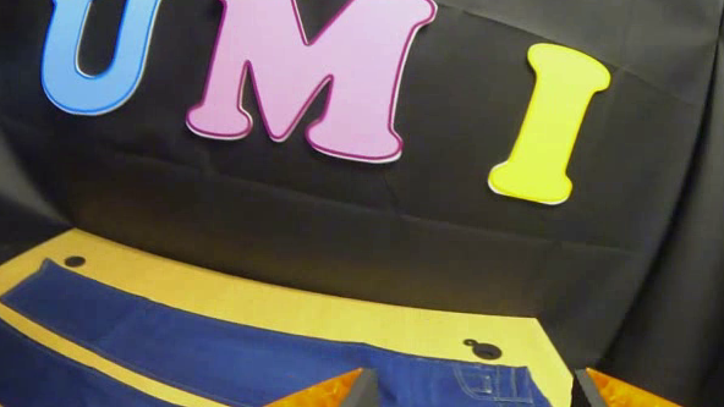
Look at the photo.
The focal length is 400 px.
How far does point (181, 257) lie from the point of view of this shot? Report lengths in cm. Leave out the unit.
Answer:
73.3
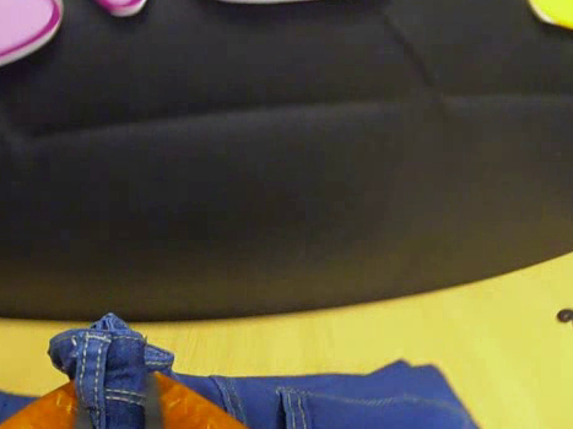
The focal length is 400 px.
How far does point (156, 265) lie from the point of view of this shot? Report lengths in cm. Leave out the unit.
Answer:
35.2
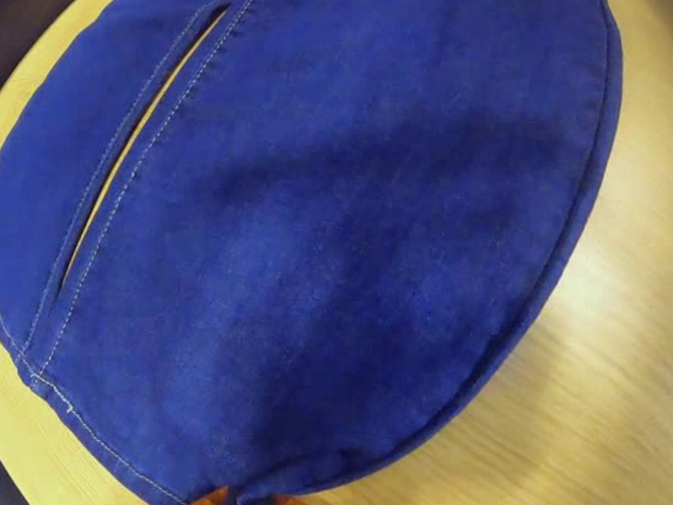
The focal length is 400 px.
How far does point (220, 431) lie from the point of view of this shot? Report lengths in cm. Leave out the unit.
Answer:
13.1
